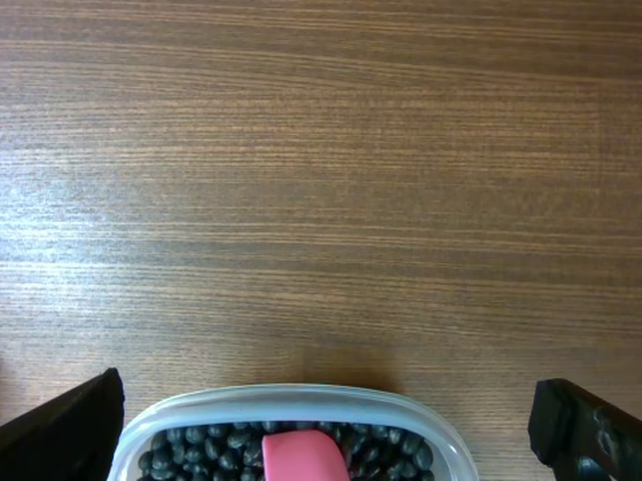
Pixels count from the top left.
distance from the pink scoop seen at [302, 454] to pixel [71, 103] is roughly 233 mm
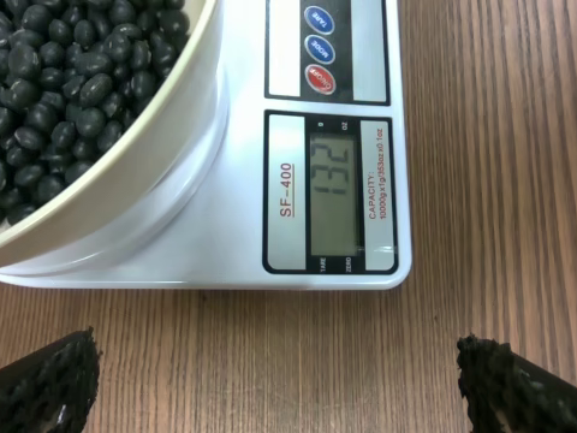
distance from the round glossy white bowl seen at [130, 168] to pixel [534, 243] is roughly 177 mm
